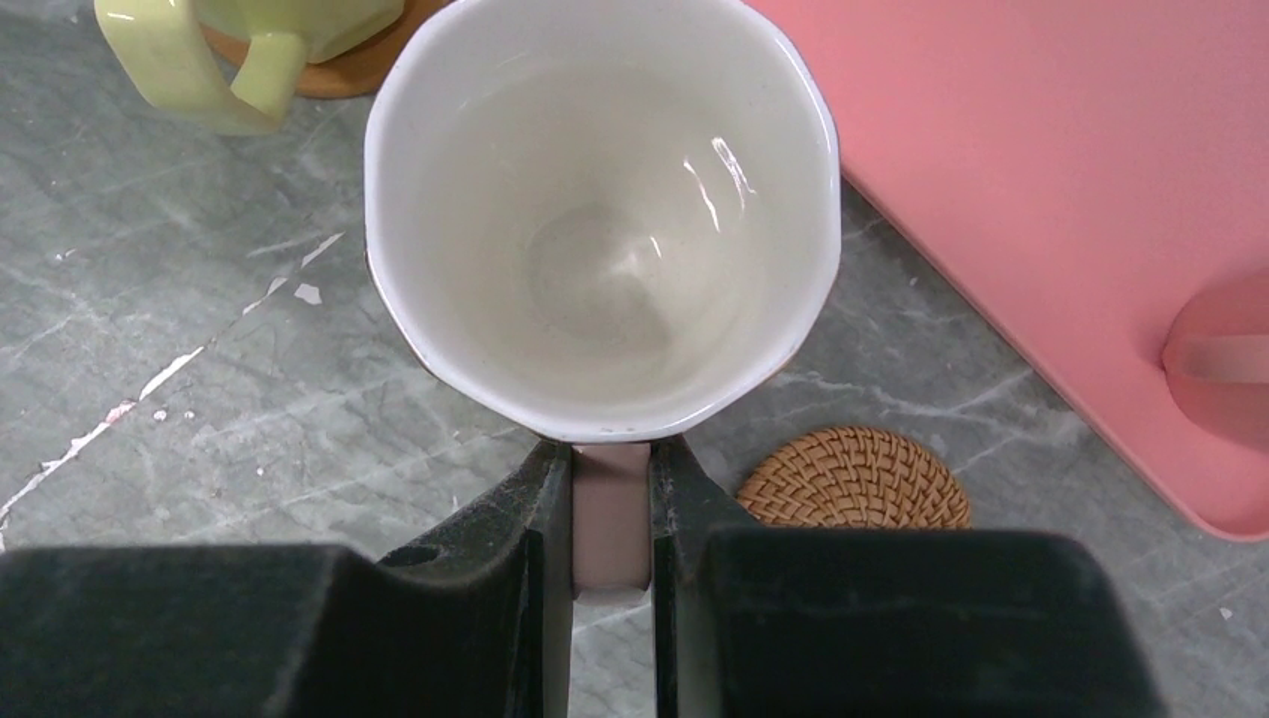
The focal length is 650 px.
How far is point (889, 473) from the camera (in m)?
0.236
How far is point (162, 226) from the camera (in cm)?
21.0
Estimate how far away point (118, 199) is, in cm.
20.8
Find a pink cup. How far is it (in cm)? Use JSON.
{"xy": [1218, 340], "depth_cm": 18.9}
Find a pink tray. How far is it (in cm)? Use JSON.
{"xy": [1055, 123], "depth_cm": 25.1}
